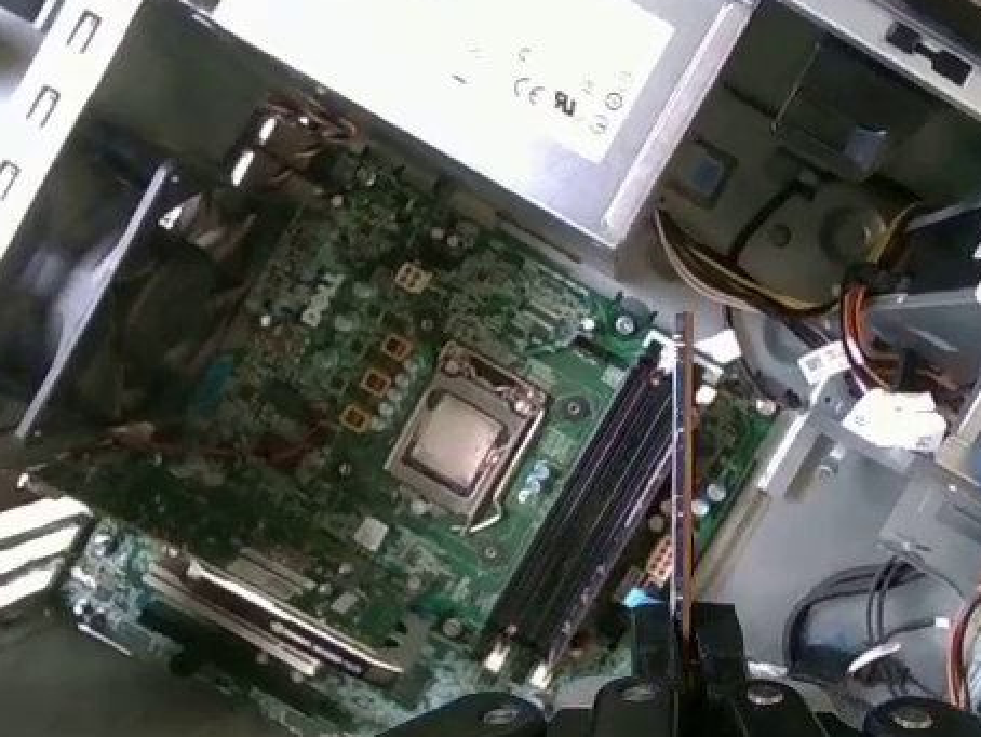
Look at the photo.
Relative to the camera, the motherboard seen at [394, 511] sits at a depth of 38.5 centimetres.
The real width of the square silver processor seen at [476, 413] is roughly 5.0 centimetres.
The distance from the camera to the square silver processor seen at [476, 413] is 37.7 centimetres.
